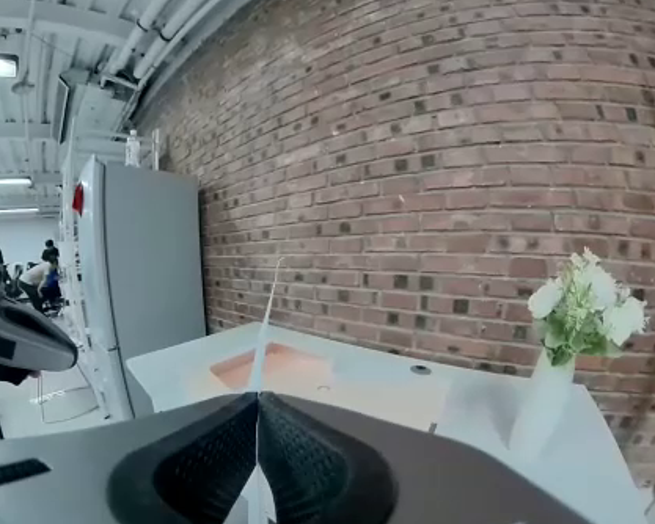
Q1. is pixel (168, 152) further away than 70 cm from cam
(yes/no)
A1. yes

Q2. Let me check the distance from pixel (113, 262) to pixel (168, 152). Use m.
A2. approx. 1.108 m

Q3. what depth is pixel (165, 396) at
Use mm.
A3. approx. 423 mm

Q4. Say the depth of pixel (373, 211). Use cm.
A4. approx. 78.4 cm

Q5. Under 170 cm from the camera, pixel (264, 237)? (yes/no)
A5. yes

